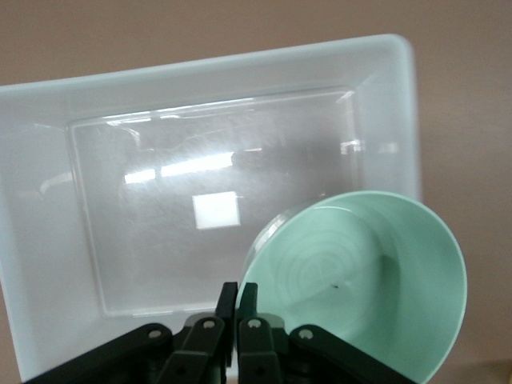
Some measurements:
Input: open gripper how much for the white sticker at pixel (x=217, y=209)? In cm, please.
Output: 4.6 centimetres or so.
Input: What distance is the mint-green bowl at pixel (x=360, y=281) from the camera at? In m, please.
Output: Somewhere near 0.193 metres.
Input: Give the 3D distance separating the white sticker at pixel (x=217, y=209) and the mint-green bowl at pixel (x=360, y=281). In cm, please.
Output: Roughly 17.6 centimetres.
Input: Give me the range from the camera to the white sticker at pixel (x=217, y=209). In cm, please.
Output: Roughly 32.7 centimetres from the viewpoint.
